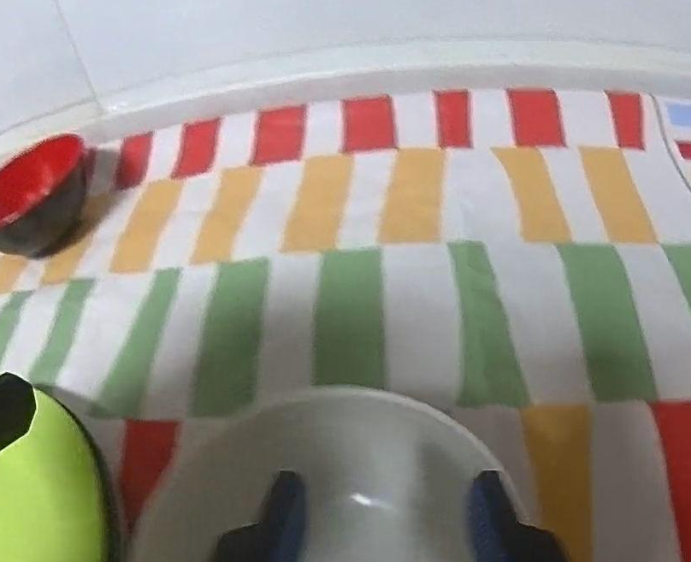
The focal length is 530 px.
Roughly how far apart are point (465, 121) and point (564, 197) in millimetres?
101

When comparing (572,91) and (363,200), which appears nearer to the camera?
(363,200)

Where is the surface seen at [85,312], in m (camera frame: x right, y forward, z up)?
(-0.171, 0.318, -0.017)

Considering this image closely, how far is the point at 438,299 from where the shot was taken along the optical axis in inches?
10.84

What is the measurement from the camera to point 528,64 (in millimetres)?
382

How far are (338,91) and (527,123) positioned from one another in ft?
0.494

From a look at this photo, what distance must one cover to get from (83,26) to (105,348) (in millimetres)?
292

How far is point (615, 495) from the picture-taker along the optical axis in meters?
0.189

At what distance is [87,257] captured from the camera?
1.174 feet

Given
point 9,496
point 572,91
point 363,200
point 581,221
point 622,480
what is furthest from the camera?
point 572,91

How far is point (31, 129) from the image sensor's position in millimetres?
455

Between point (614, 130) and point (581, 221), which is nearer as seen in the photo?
point (581, 221)

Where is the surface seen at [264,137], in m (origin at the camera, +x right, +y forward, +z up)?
(-0.064, 0.404, 0.114)

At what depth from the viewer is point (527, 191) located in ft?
1.075

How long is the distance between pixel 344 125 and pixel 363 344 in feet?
0.657

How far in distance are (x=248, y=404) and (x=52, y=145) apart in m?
0.298

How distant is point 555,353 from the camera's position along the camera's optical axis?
0.242m

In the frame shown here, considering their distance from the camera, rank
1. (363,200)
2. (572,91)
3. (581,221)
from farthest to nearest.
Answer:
1. (572,91)
2. (363,200)
3. (581,221)

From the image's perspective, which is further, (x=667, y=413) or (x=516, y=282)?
(x=516, y=282)

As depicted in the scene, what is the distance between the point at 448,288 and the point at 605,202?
0.131 meters

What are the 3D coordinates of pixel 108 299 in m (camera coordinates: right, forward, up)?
(-0.156, 0.322, -0.009)

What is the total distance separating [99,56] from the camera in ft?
1.333

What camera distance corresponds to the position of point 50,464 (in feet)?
0.736
